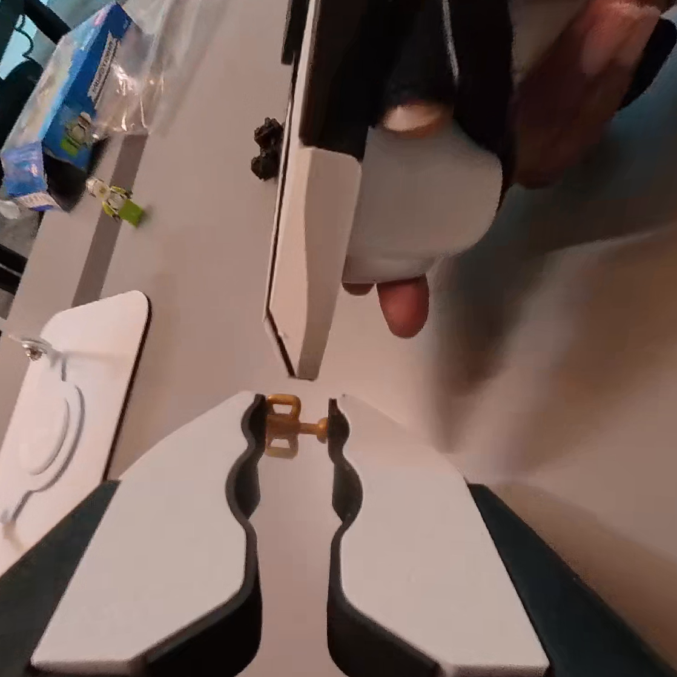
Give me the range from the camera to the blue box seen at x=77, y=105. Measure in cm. 50.8 cm
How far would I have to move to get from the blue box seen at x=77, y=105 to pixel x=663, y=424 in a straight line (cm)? 55.9 cm
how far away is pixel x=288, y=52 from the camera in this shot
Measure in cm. 17.5 cm
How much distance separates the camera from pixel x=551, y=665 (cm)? 5.8 cm
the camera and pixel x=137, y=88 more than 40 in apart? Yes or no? no
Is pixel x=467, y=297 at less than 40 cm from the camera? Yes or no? yes
